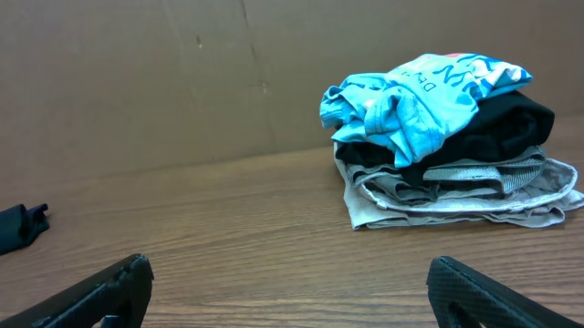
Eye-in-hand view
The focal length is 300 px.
[INFO] the blue cloth at pixel x=398, y=109 along-axis distance ahead of gripper: 251 millimetres
[INFO] the blue cloth at pixel x=398, y=109 left/right of gripper: right
